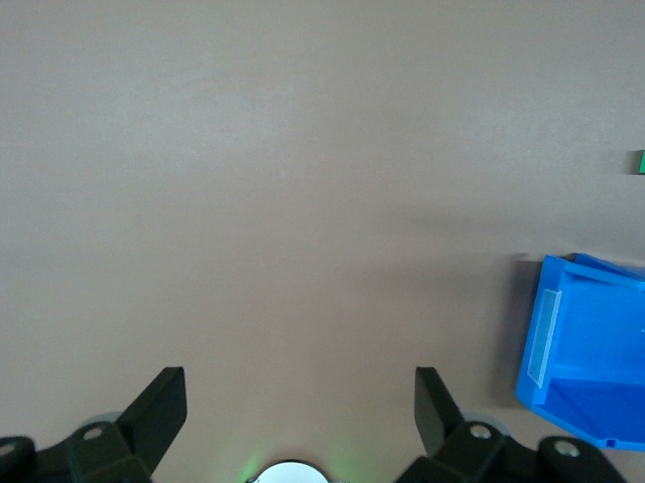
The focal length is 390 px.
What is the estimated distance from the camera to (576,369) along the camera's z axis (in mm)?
656

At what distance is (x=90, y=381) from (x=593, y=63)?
96.5cm

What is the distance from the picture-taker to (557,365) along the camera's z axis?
0.66 m

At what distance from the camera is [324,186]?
24.03 inches

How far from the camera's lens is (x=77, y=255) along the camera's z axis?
644mm

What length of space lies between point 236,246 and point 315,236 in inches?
5.13

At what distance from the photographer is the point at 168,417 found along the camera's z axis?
0.446 ft

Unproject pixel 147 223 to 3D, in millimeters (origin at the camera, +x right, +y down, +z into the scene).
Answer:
(-288, -36, 630)

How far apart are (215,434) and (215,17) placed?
0.69 m

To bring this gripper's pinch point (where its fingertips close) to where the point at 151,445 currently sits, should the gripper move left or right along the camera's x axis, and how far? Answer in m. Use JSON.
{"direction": "left", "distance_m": 0.045}

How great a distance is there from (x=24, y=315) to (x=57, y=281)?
9.2 cm

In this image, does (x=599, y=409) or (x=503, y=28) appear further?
(x=599, y=409)

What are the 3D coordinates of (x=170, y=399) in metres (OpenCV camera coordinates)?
(-0.055, 0.055, 0.138)

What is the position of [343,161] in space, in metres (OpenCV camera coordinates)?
(0.027, -0.130, 0.602)

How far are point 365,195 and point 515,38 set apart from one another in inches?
12.23

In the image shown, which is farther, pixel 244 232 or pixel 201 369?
pixel 201 369

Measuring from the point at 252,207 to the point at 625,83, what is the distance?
23.02 inches

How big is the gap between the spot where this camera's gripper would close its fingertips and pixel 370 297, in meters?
0.49

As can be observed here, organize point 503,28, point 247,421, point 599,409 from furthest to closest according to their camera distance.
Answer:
point 247,421, point 599,409, point 503,28

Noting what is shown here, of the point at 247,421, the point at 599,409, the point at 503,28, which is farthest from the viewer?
the point at 247,421

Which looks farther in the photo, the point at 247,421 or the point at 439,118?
the point at 247,421

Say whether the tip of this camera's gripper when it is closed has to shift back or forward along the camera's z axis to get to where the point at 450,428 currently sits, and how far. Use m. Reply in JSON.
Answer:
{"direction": "back", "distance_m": 0.051}

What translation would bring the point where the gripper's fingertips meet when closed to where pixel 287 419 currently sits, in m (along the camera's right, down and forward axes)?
(-0.057, 0.249, 0.534)

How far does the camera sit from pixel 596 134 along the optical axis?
0.58 meters

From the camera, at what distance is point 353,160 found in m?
0.60

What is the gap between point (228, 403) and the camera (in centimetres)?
69.5

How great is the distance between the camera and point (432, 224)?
61.9cm
